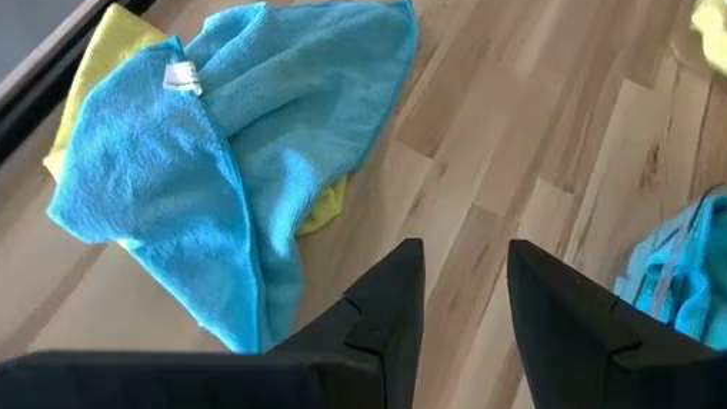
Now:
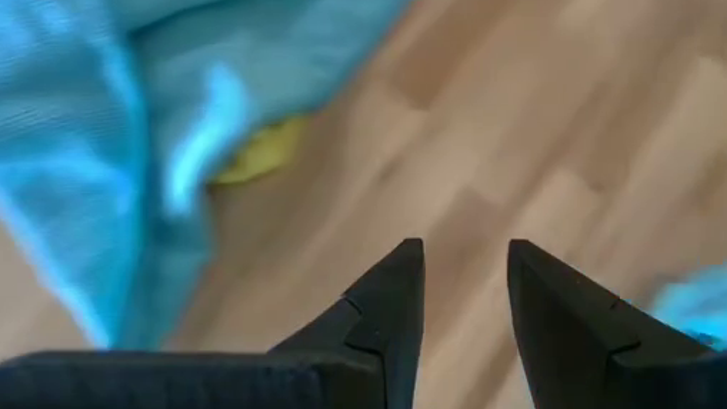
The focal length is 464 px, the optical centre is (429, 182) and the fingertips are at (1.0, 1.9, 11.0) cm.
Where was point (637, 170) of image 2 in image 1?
[595, 171]
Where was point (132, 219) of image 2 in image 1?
[248, 268]
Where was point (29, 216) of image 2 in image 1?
[178, 278]
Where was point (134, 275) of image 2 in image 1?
[257, 306]
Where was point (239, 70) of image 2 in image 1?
[302, 151]
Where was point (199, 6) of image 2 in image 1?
[269, 112]
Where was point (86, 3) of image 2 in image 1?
[200, 124]
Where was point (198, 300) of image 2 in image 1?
[298, 322]
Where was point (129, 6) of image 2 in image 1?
[226, 121]
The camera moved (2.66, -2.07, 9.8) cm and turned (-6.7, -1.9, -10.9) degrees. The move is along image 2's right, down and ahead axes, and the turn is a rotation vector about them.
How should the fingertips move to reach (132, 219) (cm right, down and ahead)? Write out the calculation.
Match in image 1: (248, 268)
Lens distortion: small
With the camera's turn undone = (248, 268) rotated by (6.7, 1.9, 10.9) degrees = (260, 179)
Shift in x = 260 - 132 = 128 px
Pixels from centre = 260 - 429 = -169 px
Depth = (focal length * move right - pixels from centre * move ahead) / shift = (464 * 2.66 - (-169) * 9.8) / 128 = (1234.24 - (-1656.2)) / 128 = 2890.44 / 128 = 22.6 cm
Right of the camera = (x - centre x) * depth / focal length = (132 - 429) * 22.6 / 464 = -14.5 cm
Down from the camera = (y - centre y) * depth / focal length = (219 - 182) * 22.6 / 464 = 1.8 cm
Offset = (right, down, depth) - fingertips = (-14.5, 1.8, 22.6) - (1.0, 1.9, 11.0) = (-15.5, -0.1, 11.6) cm
If I closed now, would that point be between the fingertips? no
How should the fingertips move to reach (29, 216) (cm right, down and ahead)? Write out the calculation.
Match in image 1: (178, 278)
Lens distortion: small
With the camera's turn undone = (178, 278) rotated by (6.7, 1.9, 10.9) degrees = (192, 176)
Shift in x = 192 - 29 = 163 px
Pixels from centre = 192 - 429 = -237 px
Depth = (focal length * move right - pixels from centre * move ahead) / shift = (464 * 2.66 - (-237) * 9.8) / 163 = (1234.24 - (-2322.6)) / 163 = 3556.84 / 163 = 21.8 cm
Right of the camera: about -19.1 cm
Down from the camera: about 1.6 cm
Offset = (right, down, depth) - fingertips = (-19.1, 1.6, 21.8) - (1.0, 1.9, 11.0) = (-20.1, -0.3, 10.8) cm
If I closed now, would that point be between the fingertips? no
